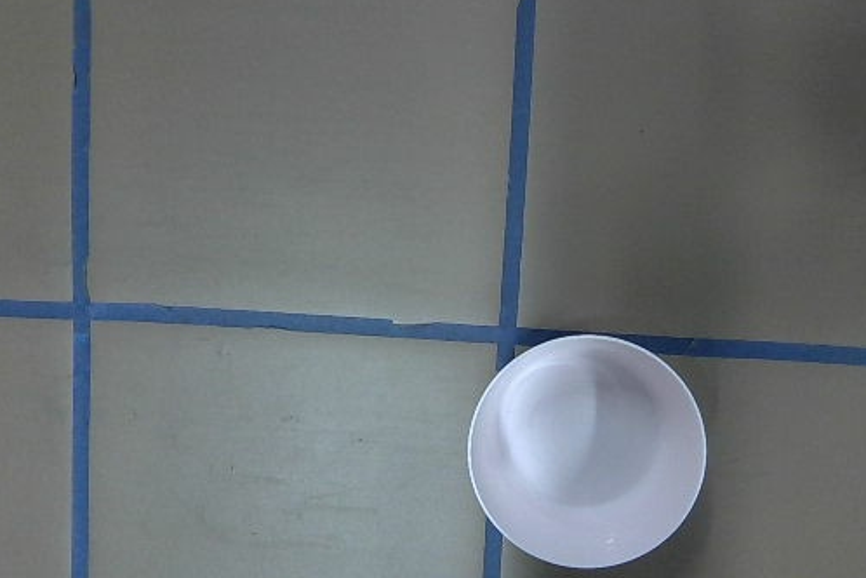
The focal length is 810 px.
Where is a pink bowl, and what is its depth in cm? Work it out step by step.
Position in the image: (585, 450)
Edge pixels: (468, 451), (706, 451)
Size in pixels = 706 - 468 = 238 px
Real size: about 12.1 cm
Distance = focal length * real size / size in pixels = 810 * 12.1 / 238 = 41.2 cm
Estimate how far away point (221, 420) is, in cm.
45.9
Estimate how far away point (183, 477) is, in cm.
46.4
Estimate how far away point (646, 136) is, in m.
0.431
